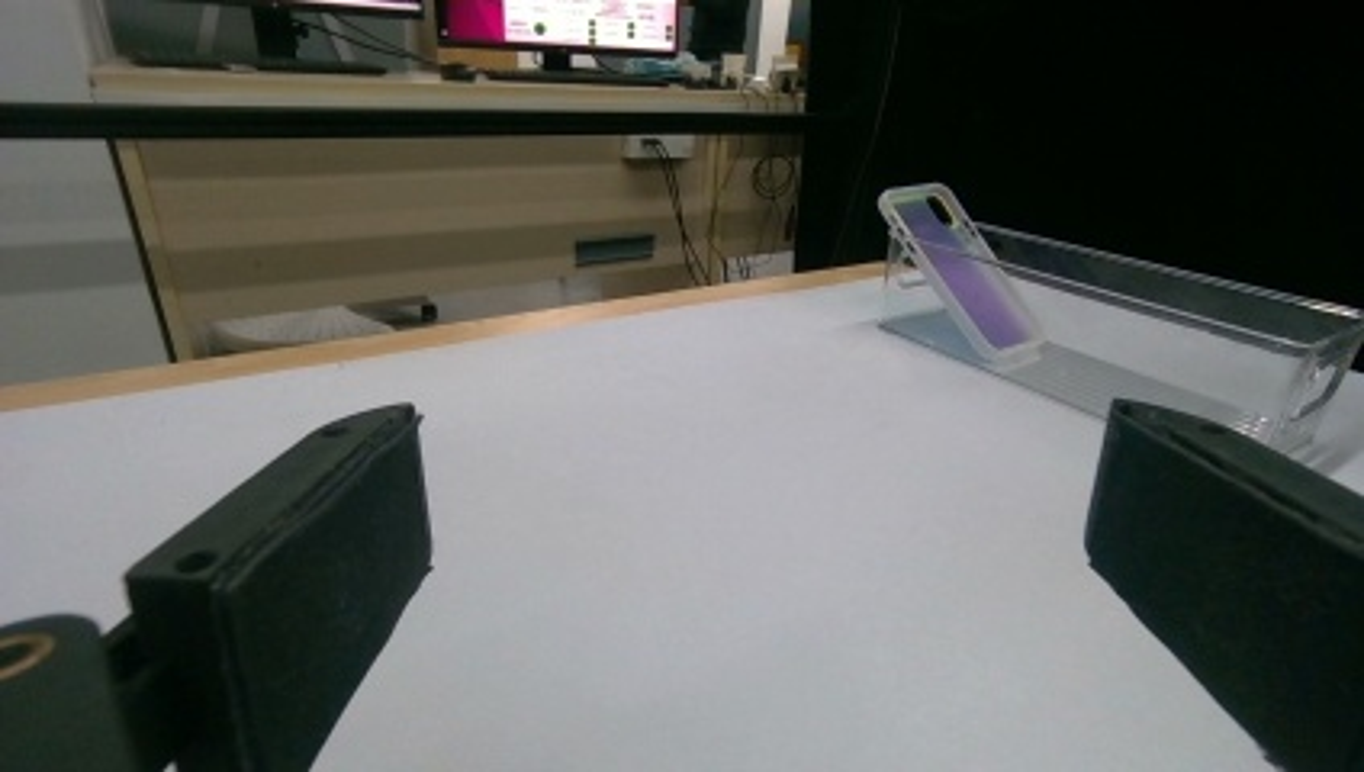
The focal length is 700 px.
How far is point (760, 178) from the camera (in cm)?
179.0
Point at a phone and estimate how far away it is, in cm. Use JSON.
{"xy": [934, 233], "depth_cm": 50.1}
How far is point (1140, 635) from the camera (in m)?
0.242
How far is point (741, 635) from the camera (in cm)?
23.4
